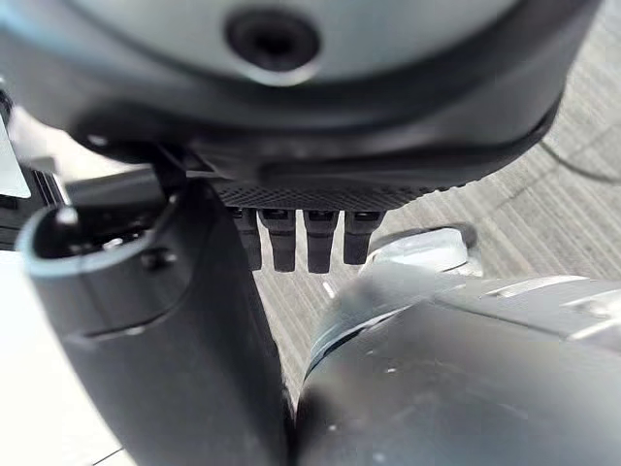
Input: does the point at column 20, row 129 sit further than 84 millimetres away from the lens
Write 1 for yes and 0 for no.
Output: 0
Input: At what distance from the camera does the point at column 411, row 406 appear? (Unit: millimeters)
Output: 75
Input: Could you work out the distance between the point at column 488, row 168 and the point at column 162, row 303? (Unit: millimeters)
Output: 70
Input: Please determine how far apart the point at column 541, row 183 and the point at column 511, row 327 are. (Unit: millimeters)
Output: 633
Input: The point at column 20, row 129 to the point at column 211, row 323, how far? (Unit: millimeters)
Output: 48
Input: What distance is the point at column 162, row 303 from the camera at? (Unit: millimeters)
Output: 50
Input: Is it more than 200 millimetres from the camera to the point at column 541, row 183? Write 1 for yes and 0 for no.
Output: 1
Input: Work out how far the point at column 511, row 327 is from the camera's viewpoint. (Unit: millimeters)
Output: 90
